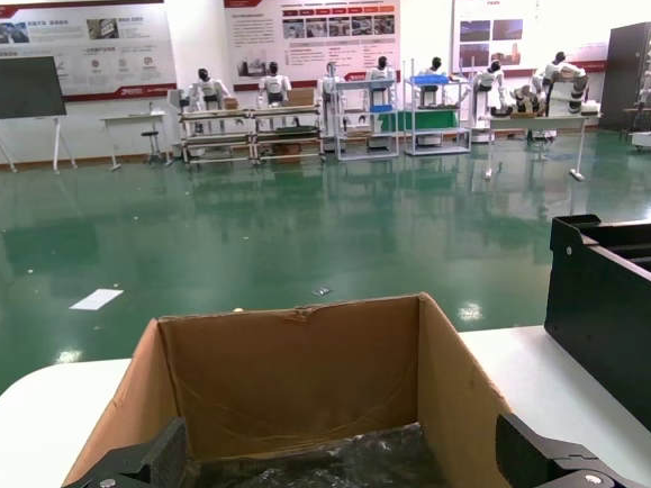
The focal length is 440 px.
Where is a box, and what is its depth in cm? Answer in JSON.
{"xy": [263, 382], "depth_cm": 40.0}
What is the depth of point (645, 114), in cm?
595.0
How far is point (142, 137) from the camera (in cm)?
615.4
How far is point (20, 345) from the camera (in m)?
2.211
